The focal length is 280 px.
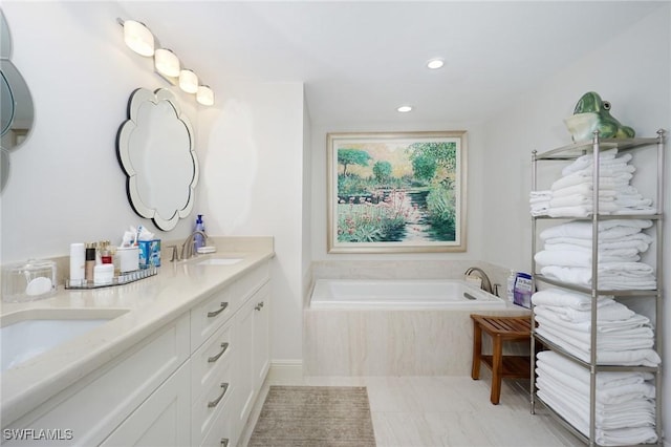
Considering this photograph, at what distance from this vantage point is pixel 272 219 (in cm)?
220

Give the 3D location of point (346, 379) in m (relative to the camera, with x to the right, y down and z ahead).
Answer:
(0.08, 1.19, 2.16)

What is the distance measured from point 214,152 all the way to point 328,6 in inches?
52.1

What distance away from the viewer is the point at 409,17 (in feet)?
4.75

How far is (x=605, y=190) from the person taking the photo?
1401mm

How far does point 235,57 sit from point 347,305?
6.36ft

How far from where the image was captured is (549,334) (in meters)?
1.64

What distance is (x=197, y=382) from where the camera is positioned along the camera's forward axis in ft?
3.23

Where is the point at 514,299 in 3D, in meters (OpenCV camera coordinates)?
(1.49, 0.63, 2.35)

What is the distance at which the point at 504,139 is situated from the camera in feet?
8.75

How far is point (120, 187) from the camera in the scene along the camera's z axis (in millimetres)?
1450

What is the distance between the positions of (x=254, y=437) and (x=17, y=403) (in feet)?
4.91

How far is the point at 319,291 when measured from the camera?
2668 millimetres

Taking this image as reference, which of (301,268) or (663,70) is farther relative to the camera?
(301,268)

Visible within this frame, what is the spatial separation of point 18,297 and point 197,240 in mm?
1165

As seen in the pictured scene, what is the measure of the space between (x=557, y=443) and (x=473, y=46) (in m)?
2.30

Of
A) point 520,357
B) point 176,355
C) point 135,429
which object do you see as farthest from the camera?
point 520,357

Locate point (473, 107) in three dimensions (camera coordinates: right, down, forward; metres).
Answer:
(1.29, -1.08, 2.64)

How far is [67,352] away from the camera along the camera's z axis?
53cm

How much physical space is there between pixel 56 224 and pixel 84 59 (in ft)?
2.42

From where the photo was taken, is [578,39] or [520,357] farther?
[520,357]

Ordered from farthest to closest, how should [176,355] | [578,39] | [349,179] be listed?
[349,179] → [578,39] → [176,355]

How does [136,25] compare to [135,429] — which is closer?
[135,429]
